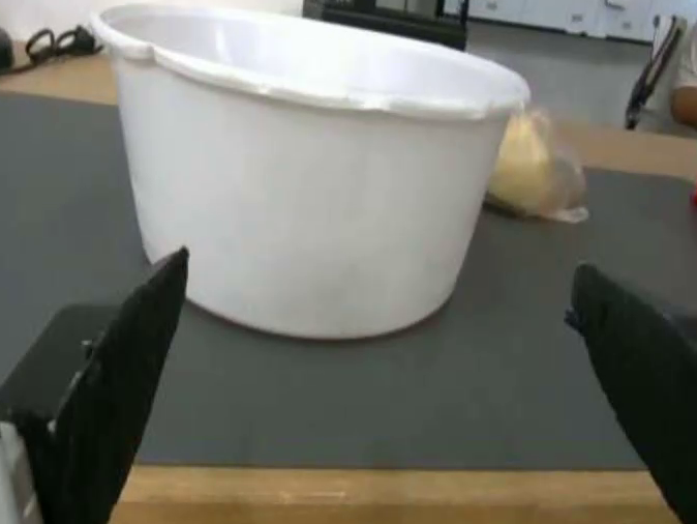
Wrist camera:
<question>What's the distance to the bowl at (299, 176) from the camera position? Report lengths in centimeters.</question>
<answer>18.9 centimeters</answer>
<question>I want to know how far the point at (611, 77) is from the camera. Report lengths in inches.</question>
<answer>127.0 inches</answer>
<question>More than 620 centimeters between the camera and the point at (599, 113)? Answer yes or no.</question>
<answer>no</answer>
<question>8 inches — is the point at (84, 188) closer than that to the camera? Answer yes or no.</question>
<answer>no</answer>
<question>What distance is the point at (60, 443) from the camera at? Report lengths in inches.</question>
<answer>2.9 inches</answer>
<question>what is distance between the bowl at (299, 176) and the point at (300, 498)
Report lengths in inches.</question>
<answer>3.4 inches</answer>
